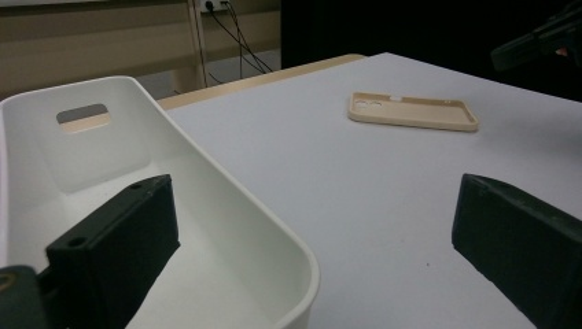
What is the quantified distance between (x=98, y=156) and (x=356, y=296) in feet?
0.87

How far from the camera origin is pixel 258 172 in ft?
1.05

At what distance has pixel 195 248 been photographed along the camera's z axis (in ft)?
0.77

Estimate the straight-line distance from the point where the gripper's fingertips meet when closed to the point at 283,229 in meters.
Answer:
0.03

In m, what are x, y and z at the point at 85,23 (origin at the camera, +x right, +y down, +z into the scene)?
(-0.863, -0.593, 1.243)

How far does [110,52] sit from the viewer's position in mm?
1349

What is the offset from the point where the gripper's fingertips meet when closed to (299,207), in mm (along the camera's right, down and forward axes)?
(-1, 33, 163)

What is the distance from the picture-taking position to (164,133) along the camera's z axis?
0.23 m

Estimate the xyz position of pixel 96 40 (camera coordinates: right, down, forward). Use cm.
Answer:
(-85.1, -54.6, 129.5)

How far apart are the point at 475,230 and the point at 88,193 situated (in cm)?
31.7

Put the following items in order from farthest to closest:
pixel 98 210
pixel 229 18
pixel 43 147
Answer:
pixel 229 18, pixel 43 147, pixel 98 210

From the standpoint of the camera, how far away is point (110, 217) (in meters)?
0.07

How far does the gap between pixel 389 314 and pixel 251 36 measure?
1785mm

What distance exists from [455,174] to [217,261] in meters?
0.26

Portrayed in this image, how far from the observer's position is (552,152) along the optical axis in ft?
1.17

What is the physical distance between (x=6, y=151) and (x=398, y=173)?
1.055 feet

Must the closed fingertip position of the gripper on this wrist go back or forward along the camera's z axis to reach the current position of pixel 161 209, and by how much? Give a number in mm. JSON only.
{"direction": "back", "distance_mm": 31}

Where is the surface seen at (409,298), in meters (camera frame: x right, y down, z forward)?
(0.082, 0.093, 0.205)

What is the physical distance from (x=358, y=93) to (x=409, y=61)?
245mm

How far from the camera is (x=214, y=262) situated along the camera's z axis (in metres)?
0.22

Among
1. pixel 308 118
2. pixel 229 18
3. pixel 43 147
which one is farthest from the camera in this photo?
pixel 229 18

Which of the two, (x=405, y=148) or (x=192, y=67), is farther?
(x=192, y=67)

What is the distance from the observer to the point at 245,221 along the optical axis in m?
0.16

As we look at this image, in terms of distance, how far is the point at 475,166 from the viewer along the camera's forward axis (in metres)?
0.34

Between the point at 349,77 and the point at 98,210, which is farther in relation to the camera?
the point at 349,77

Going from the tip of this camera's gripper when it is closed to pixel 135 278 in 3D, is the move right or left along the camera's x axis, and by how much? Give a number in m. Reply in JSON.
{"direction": "left", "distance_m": 0.047}
